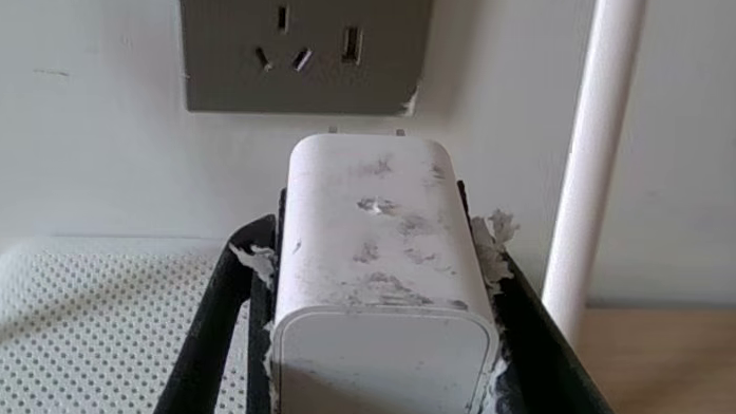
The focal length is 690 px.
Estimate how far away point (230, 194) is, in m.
0.283
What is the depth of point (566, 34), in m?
0.244
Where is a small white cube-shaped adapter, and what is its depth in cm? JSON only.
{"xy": [383, 349], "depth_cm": 8.9}
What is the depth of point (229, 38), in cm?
23.4
